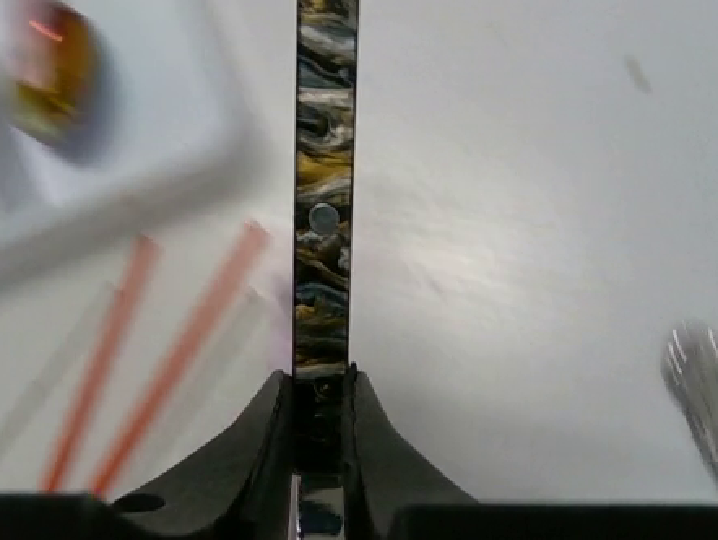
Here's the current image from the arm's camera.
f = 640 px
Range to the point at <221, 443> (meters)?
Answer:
0.097 m
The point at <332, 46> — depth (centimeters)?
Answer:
11.3 cm
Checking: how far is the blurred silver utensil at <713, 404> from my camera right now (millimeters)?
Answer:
239 mm
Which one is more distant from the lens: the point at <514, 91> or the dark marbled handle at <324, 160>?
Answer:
the point at <514, 91>
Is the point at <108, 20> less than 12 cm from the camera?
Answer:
no
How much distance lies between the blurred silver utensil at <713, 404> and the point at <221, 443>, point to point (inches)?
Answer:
8.4 in
